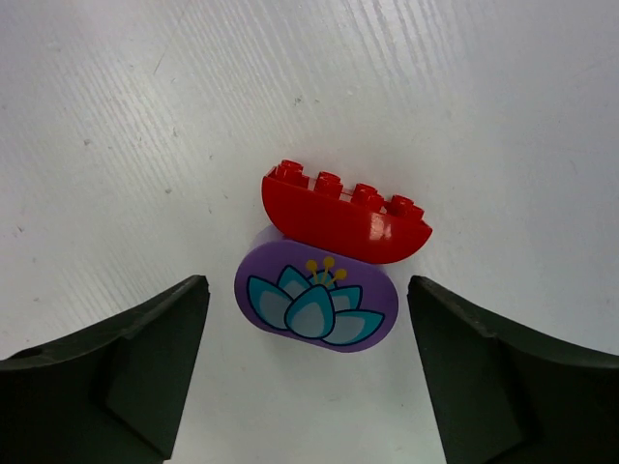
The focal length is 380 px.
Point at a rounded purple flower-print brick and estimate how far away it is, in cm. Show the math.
Pixel: (338, 309)
Opposite edges: (237, 273), (394, 320)
Apparent size = sqrt((394 - 237)^2 + (320 - 273)^2) = 164 px
True size: about 6.2 cm
Distance = focal length * true size / apparent size = 380 * 6.2 / 164 = 14.4 cm
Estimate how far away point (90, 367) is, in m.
0.07
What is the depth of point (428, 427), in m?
0.20
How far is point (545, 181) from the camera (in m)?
0.16
